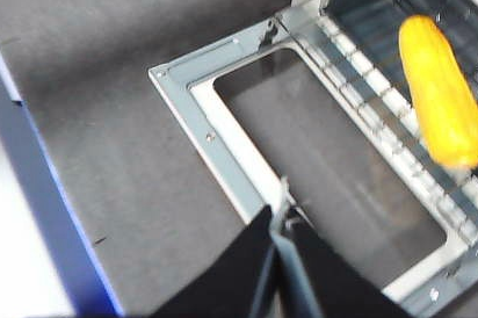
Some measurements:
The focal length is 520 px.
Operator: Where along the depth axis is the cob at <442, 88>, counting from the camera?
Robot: 37.9 cm
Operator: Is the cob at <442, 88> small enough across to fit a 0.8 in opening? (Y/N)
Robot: N
